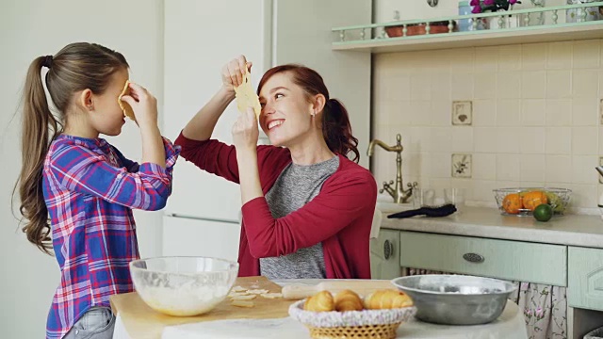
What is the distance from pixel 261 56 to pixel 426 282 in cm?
174

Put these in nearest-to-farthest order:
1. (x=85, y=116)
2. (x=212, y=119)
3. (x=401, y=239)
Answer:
1. (x=85, y=116)
2. (x=212, y=119)
3. (x=401, y=239)

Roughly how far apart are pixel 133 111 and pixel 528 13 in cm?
170

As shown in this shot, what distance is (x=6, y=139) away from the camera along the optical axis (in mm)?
3113

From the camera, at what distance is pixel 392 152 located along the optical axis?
3.61 m

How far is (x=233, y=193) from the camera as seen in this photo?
3275mm

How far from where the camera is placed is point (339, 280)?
1.83m

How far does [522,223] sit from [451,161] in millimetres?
674

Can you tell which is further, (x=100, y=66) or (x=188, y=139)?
(x=188, y=139)

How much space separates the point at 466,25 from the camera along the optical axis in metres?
3.19

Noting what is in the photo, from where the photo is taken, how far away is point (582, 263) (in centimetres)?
262

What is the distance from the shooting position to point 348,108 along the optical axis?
137 inches

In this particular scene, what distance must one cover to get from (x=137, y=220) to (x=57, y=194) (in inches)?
70.1

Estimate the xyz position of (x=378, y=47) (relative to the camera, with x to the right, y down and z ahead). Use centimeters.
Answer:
(32, -51, 343)

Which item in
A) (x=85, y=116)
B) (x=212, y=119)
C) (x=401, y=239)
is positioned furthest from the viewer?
(x=401, y=239)

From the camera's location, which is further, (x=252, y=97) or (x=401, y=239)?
(x=401, y=239)

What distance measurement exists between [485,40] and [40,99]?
1862 mm

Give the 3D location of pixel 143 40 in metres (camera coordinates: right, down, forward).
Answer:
(-0.70, -0.58, 3.63)

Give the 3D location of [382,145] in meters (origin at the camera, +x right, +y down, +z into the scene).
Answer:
(0.34, -0.10, 3.39)

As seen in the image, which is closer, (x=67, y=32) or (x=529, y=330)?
(x=529, y=330)

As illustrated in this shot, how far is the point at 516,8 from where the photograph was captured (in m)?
3.27

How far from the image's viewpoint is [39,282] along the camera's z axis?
10.6 ft

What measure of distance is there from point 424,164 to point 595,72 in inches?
31.8
